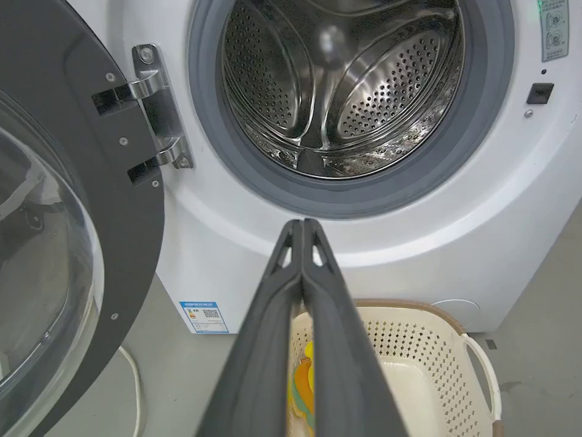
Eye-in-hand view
(1) How far does the spot at (30, 91) lie from the point of view of this shot?
A: 895 mm
B: 444 mm
C: 220 mm
Solution: C: 220 mm
(2) At what distance from the camera does the spot at (81, 392) appear?
A: 187 mm
B: 108 mm
C: 62 mm
D: 324 mm
Solution: D: 324 mm
(3) Camera-to-spot at (137, 264) range?
A: 345 mm
B: 74 mm
C: 160 mm
Solution: A: 345 mm
